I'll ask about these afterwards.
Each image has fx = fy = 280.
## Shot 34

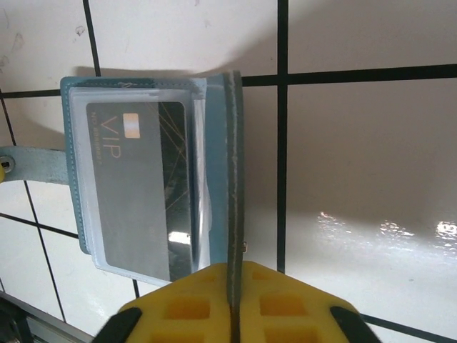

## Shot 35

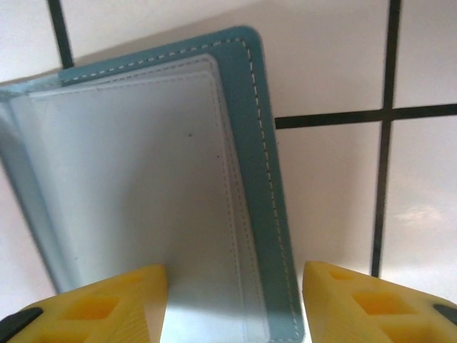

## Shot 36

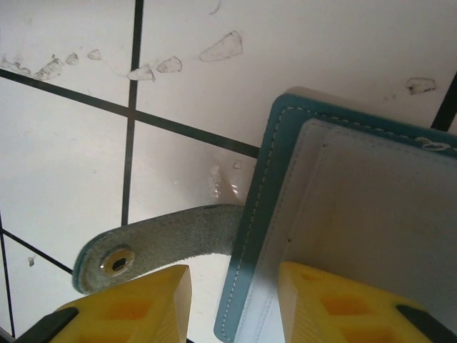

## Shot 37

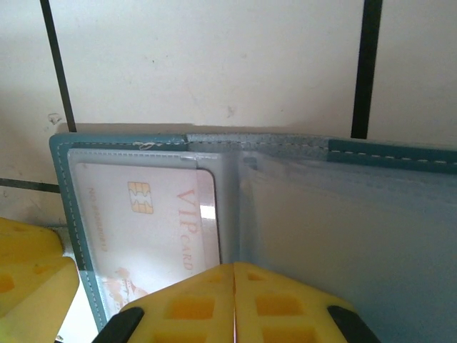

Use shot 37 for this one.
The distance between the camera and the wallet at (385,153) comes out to 72 millimeters.
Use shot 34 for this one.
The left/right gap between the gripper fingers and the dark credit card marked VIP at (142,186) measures 42 millimeters to the left.
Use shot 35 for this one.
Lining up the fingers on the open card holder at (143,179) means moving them 30 millimeters to the left and 30 millimeters up.
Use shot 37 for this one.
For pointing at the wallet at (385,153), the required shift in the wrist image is up.
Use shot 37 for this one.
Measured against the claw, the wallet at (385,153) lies right.
